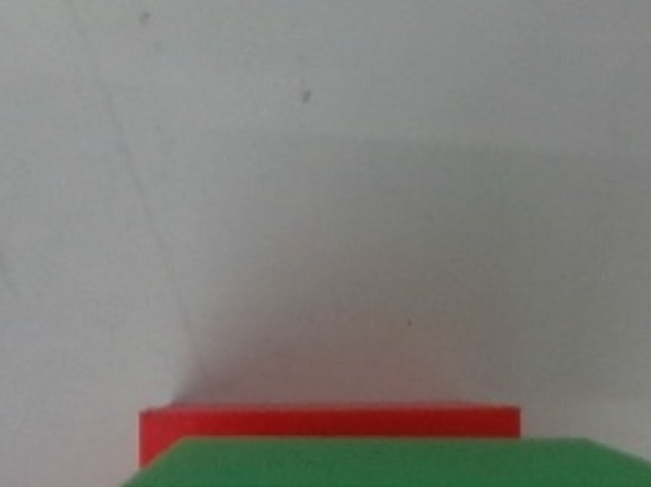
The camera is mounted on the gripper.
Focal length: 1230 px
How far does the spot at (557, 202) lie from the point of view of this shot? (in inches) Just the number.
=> 8.3
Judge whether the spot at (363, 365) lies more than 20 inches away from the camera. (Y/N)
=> N
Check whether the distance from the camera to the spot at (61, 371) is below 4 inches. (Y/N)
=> N
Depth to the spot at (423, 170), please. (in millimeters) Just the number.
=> 211
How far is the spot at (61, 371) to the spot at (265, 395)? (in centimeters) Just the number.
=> 3.4
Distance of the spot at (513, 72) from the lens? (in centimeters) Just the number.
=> 21.5
